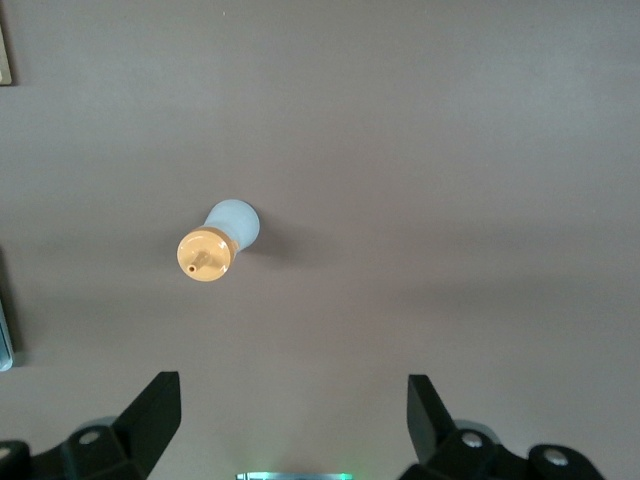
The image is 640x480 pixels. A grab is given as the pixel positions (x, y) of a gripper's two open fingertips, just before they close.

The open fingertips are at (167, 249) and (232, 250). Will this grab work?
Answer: Yes

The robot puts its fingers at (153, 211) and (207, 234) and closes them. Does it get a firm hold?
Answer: No

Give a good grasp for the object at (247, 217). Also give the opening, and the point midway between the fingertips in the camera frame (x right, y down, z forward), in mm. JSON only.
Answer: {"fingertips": [[172, 248], [230, 270]], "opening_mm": 61, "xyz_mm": [-119, 18, 381]}

